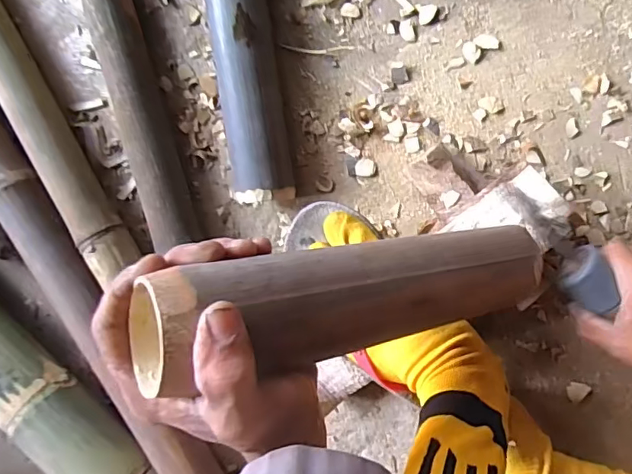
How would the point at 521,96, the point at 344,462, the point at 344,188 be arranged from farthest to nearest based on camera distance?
the point at 344,188 > the point at 521,96 > the point at 344,462

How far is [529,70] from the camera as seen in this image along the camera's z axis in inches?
17.66

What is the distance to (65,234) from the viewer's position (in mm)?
545

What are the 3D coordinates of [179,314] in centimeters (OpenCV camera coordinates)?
(-5.4, 3.0, 21.8)

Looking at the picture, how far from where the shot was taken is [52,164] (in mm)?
537

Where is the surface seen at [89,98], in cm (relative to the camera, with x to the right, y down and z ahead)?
(-23.6, -14.8, 56.4)

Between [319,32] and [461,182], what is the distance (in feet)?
0.668

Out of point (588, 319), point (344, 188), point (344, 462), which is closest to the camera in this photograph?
point (344, 462)

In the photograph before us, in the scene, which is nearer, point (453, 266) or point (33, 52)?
point (453, 266)

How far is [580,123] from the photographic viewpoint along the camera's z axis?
0.442m

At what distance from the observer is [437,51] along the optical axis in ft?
1.535

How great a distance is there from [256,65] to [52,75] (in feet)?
0.778

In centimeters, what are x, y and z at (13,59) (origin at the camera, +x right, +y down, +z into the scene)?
(-29.4, -17.6, 53.0)

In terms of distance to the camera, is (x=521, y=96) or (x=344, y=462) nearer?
(x=344, y=462)

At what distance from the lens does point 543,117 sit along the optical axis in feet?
1.476

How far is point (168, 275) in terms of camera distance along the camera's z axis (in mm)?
230

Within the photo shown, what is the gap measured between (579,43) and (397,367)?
1.086ft

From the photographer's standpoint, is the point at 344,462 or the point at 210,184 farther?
the point at 210,184

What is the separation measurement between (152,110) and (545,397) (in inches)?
18.55

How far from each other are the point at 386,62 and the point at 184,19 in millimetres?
211

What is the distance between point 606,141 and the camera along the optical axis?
0.437 metres

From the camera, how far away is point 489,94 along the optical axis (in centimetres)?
46.0

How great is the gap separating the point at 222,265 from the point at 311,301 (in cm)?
4.5
